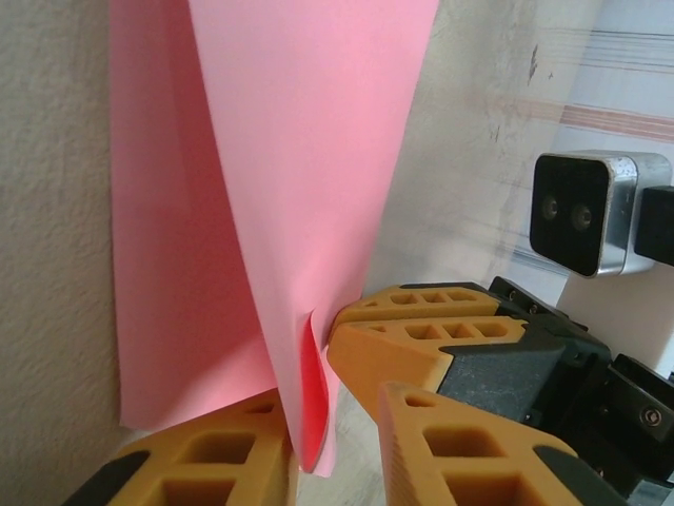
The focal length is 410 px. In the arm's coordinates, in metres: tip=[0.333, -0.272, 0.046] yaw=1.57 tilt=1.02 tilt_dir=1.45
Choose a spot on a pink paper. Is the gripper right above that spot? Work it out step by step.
Pink paper: at (310, 79)
Spot straight below the gripper: (249, 355)
Offset right in the image ≈ 0.028 m
Offset up in the image ≈ 0.062 m
Image right, in the arm's axes = (cos(yaw), sin(yaw)) = (cos(1.57), sin(1.57)) = (0.001, 1.000)
Image up, in the arm's axes = (-sin(yaw), cos(yaw)) = (-1.000, 0.001)
Move = offset right × image right + offset up × image up = 0.028 × (0.001, 1.000) + 0.062 × (-1.000, 0.001) = (-0.062, 0.028) m
New position = tip + move = (0.333, -0.272) + (-0.062, 0.028) = (0.271, -0.244) m
Length of the move = √((-0.062)² + 0.028²) = 0.068 m
Lined up (within 0.02 m)? 0.068 ≥ 0.02, so no
